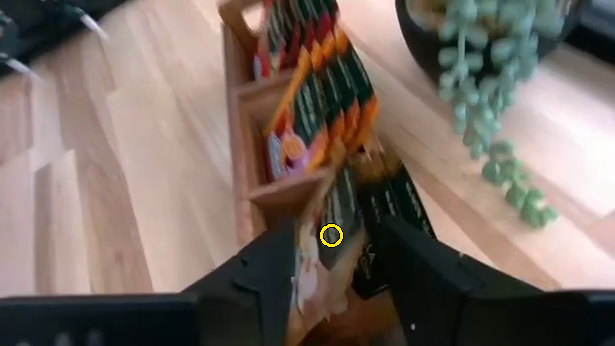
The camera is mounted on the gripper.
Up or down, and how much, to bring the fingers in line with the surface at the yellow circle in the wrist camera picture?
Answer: 1.0 cm down
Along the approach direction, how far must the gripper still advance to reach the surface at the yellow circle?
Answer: about 1.0 cm
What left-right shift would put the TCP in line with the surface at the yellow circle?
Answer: 0.4 cm to the left
